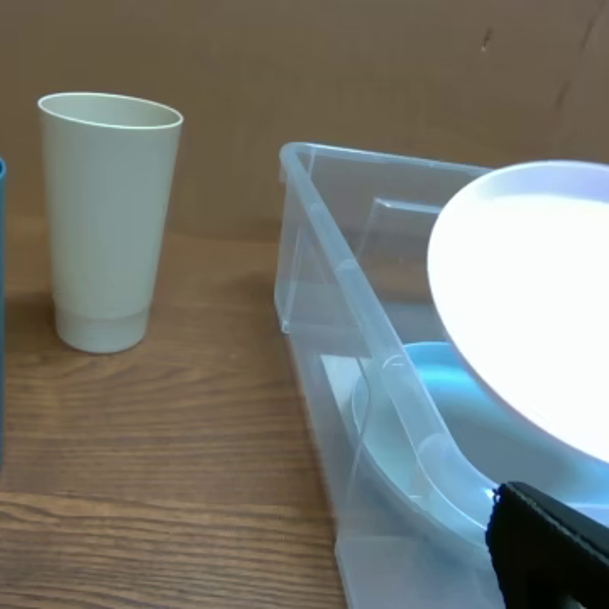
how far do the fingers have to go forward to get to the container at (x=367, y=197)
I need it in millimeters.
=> about 406 millimetres
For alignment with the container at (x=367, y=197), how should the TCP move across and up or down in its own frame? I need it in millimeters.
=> 125 millimetres right and 54 millimetres down
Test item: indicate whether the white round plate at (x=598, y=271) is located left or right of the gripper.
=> right
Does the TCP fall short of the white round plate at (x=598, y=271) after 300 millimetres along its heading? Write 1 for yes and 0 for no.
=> 0
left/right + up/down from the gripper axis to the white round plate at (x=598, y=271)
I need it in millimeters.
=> 198 millimetres right and 38 millimetres down
